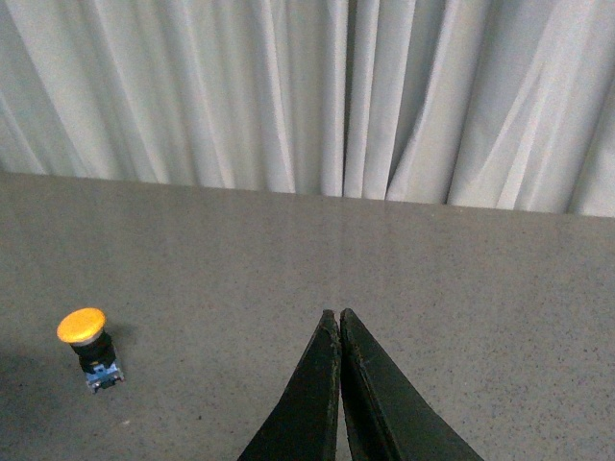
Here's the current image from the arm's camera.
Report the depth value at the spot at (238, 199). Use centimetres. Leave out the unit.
69
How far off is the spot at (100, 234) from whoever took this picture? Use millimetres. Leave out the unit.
600
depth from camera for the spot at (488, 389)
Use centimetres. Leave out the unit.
35
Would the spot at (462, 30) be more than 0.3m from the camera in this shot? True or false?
true
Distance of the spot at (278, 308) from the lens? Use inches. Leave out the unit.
18
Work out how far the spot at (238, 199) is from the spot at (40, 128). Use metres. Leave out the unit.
0.44
